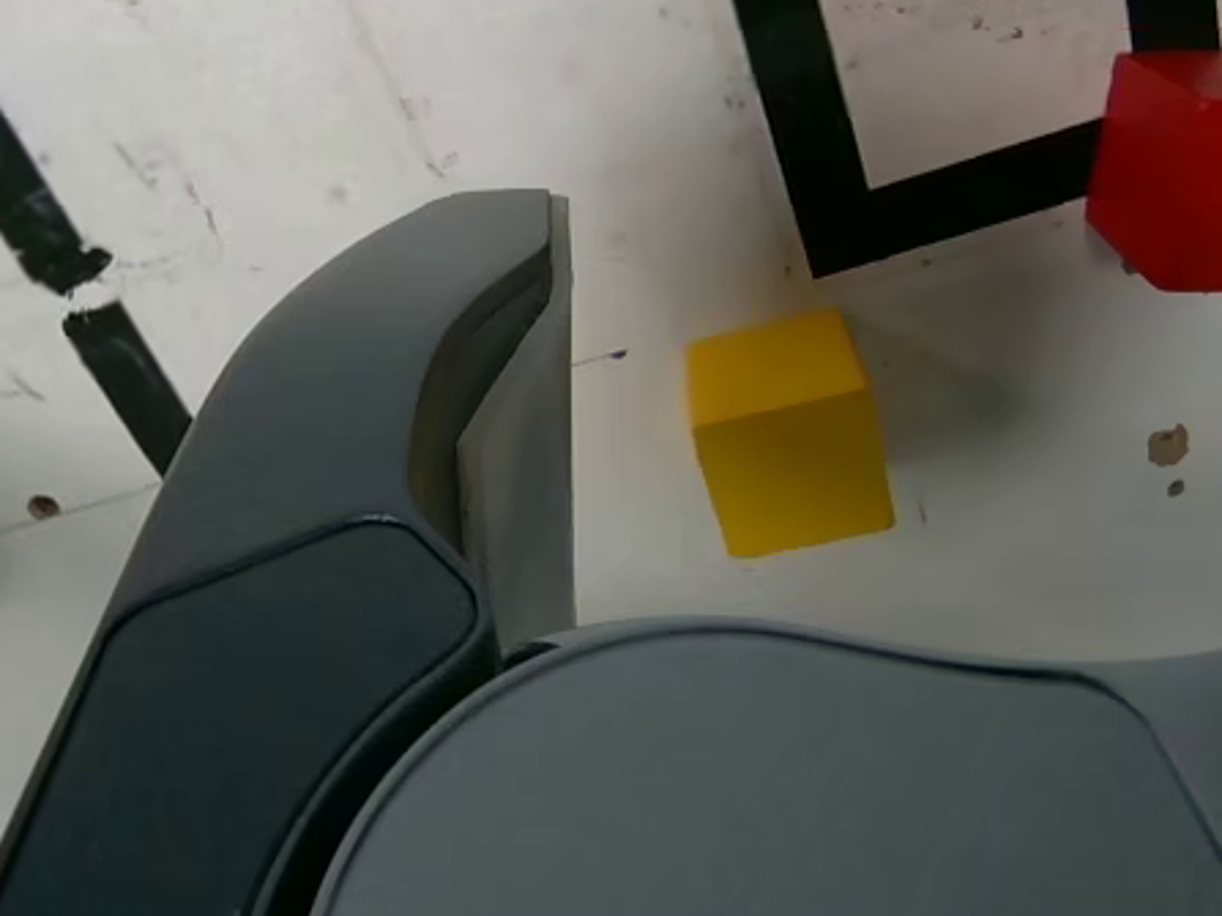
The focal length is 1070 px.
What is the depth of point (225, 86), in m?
0.250
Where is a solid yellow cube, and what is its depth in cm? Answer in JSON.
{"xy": [785, 411], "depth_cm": 23.6}
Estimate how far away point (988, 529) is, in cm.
29.1
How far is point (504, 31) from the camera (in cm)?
23.9
